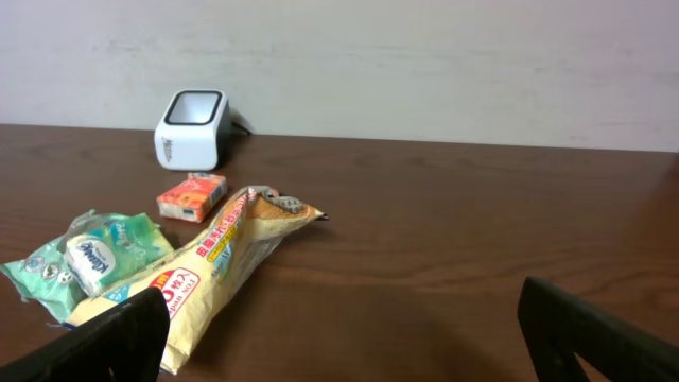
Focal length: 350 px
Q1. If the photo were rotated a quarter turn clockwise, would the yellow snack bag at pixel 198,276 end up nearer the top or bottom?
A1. Top

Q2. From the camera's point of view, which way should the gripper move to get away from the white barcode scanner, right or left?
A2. Right

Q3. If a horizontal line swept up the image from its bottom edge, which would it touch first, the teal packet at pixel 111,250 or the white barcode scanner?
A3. The teal packet

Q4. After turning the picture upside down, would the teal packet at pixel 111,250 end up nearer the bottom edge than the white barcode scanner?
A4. No

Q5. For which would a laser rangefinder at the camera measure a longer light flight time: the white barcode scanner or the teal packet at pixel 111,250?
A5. The white barcode scanner

